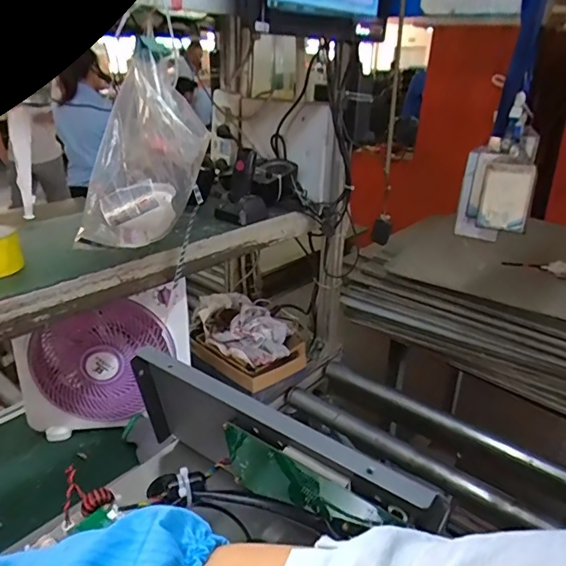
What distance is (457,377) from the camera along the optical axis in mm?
1540

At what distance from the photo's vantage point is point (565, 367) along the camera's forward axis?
3.393 feet

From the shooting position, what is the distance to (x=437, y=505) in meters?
0.324

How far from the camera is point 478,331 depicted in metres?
1.113

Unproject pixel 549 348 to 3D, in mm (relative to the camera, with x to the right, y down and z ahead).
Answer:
(565, 139, 1030)

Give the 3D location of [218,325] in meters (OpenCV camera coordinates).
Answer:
(-0.160, 0.106, 1.213)

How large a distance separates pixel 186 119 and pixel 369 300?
0.771m

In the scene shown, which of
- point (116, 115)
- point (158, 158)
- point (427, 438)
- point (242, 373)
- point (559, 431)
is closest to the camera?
point (116, 115)

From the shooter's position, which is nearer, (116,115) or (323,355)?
(116,115)

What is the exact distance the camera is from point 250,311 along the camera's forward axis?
122.4 centimetres

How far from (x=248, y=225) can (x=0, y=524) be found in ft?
2.200

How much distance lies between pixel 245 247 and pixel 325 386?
53.7 centimetres

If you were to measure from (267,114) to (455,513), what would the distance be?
108.5 cm

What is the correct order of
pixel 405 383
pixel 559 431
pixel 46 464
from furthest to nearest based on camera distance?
pixel 405 383 → pixel 559 431 → pixel 46 464

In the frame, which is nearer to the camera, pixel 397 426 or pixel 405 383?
pixel 397 426

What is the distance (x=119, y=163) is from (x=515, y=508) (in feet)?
2.872

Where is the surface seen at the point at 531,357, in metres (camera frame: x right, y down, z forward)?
(0.546, 0.164, 1.071)

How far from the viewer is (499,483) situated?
1091 mm

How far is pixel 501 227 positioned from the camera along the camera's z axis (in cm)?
83.4

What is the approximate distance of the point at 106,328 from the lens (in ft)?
3.063

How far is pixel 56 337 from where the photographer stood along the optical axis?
933 millimetres

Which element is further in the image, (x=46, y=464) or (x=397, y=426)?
(x=397, y=426)

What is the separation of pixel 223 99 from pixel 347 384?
797 millimetres
